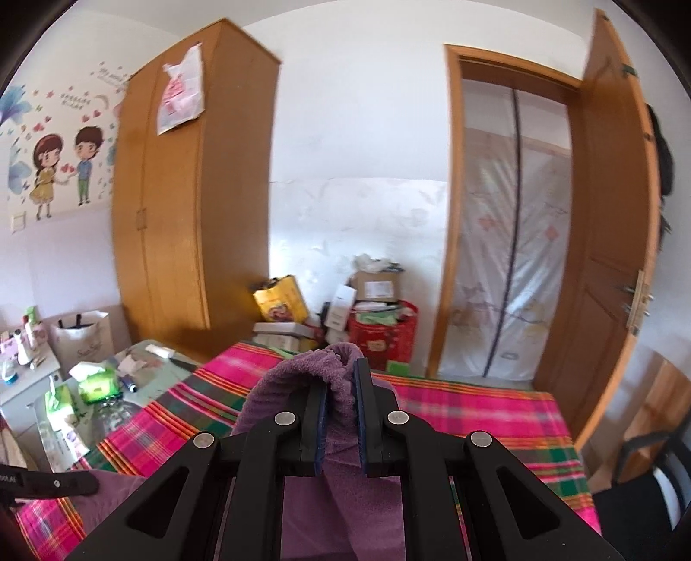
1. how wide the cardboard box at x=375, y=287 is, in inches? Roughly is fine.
Approx. 5 inches
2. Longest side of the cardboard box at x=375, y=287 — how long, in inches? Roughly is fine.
Approx. 8 inches
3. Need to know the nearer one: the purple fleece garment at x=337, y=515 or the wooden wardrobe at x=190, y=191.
The purple fleece garment
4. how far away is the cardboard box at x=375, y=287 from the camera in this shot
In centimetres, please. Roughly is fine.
Approx. 122 centimetres
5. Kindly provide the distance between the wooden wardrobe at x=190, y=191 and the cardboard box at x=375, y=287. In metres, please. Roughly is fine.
Approx. 0.90 metres
